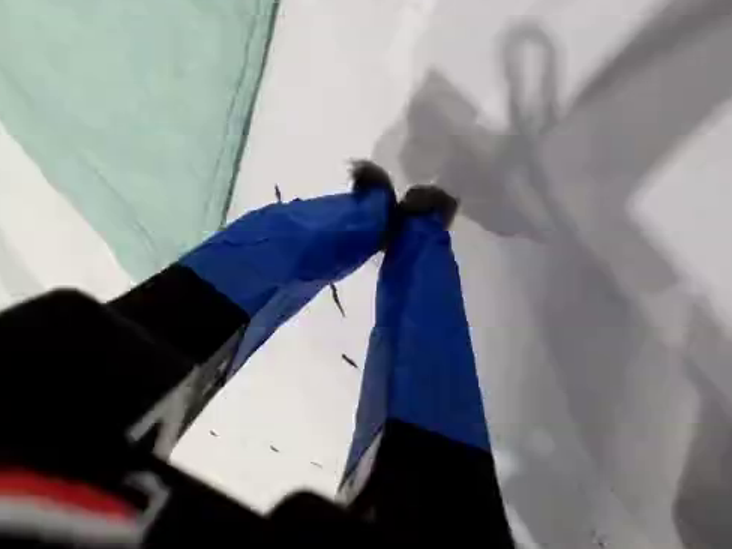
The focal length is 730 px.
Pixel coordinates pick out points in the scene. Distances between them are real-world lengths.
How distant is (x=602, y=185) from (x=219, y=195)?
0.449ft

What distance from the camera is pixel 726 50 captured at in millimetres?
128

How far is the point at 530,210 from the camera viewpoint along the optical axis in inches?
6.47

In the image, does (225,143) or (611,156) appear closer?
(611,156)

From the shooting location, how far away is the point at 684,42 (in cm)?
13.2

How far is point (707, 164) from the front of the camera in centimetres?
13.6

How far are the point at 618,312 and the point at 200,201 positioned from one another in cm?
15.2

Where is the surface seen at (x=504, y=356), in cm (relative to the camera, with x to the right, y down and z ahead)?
(3.5, 2.0, 18.3)

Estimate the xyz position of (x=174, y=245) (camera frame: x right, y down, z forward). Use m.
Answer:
(-0.071, -0.011, 0.277)

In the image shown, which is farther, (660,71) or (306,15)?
(306,15)

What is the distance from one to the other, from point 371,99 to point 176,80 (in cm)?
8.8

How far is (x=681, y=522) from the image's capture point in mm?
162

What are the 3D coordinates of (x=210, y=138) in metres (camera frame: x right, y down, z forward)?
(-0.050, -0.044, 0.241)

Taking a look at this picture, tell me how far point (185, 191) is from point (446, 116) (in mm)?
120

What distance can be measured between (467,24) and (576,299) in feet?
0.21

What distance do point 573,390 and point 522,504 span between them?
1.61 inches

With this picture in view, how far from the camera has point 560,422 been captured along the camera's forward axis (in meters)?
0.18

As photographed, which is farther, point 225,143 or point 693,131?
point 225,143

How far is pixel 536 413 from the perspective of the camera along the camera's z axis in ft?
0.59

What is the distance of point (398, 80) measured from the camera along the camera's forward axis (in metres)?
0.18

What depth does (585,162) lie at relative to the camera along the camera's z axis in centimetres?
15.2
